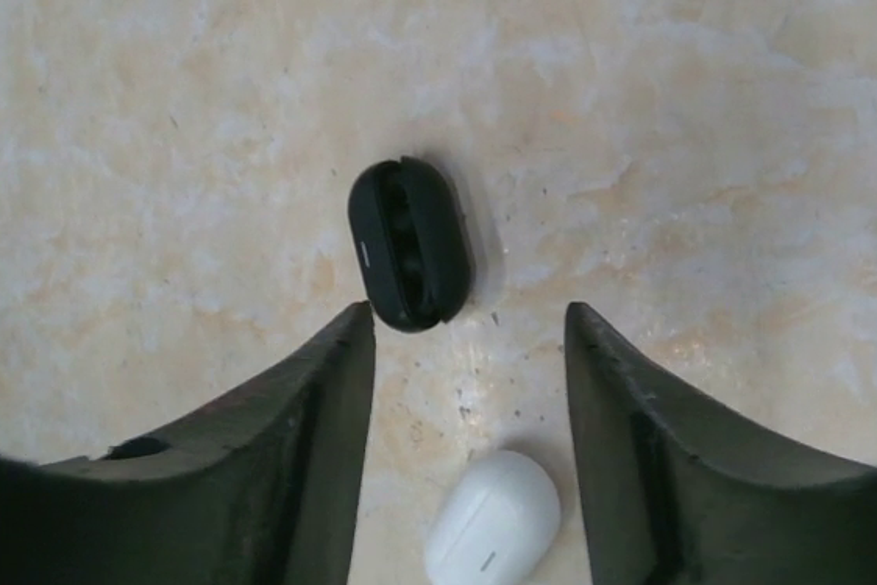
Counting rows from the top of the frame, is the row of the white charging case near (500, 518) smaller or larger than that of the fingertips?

Larger.

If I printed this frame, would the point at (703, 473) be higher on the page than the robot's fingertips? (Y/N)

N.

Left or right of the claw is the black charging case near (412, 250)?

Left.

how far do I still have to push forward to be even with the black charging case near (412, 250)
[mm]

76 mm.

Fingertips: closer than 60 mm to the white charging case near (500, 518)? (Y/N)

N.

